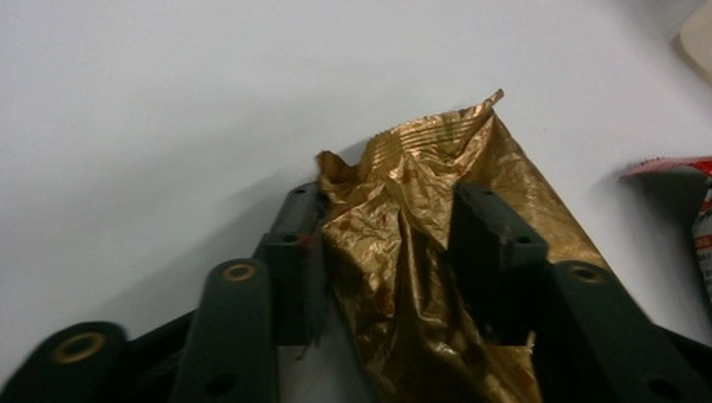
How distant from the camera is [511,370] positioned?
0.074 metres

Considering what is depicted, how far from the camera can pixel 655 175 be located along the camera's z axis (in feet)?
0.550

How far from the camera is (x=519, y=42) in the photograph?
18.3cm

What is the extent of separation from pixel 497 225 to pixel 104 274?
95mm

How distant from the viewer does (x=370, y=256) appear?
0.084 metres

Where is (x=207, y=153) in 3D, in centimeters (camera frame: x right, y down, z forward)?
(-4.6, -1.5, 11.2)

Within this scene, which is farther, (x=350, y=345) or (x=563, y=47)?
(x=563, y=47)

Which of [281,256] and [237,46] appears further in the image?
[237,46]

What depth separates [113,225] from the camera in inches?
3.80

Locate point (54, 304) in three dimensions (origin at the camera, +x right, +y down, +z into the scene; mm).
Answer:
(-71, 24, 86)

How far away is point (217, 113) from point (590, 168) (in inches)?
6.02

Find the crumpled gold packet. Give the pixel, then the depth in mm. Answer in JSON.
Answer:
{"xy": [412, 252], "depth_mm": 86}

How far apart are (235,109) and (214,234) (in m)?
0.044

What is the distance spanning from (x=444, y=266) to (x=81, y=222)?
0.308 feet

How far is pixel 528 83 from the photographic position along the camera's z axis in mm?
171

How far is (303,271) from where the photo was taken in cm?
7.1

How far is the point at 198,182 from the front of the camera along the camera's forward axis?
0.354 ft

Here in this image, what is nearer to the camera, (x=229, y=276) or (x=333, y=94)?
(x=229, y=276)
